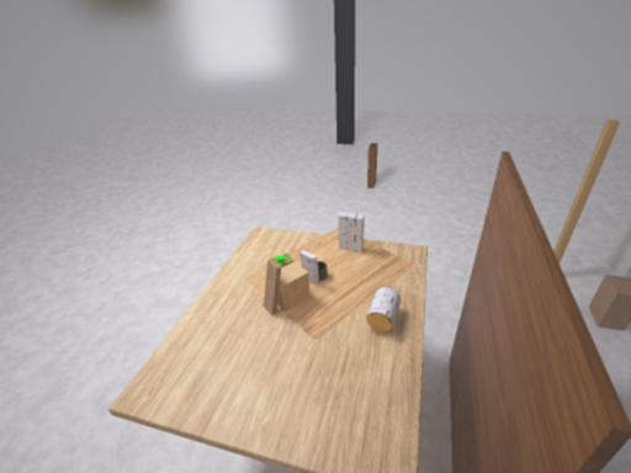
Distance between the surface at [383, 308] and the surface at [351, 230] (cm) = 37
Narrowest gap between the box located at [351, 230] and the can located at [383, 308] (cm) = 25
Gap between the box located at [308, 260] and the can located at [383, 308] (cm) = 20
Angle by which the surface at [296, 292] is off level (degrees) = 90
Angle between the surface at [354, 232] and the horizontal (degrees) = 90
